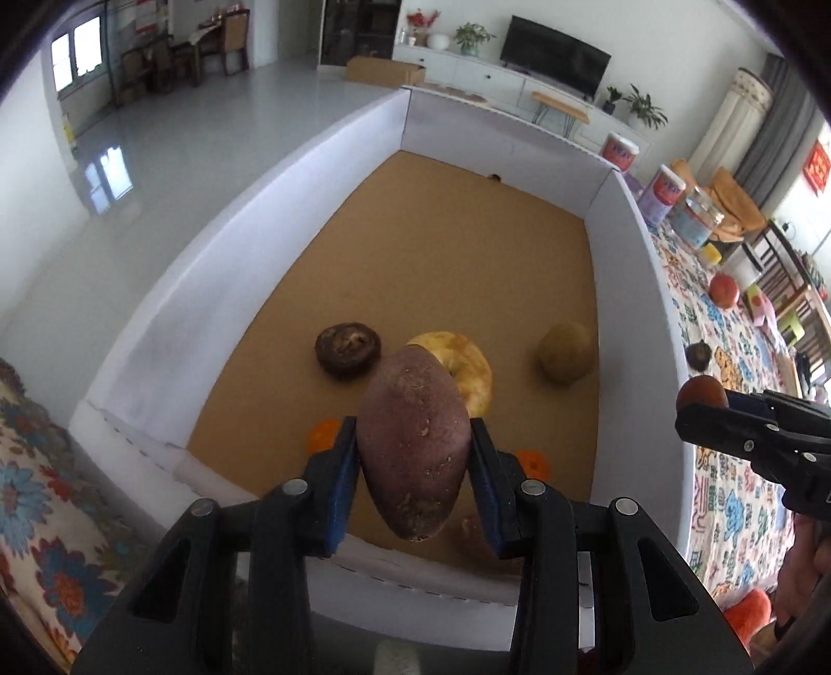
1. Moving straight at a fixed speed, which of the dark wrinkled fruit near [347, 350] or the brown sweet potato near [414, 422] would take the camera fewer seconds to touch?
The brown sweet potato.
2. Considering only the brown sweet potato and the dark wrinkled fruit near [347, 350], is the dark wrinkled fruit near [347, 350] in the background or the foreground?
The background.
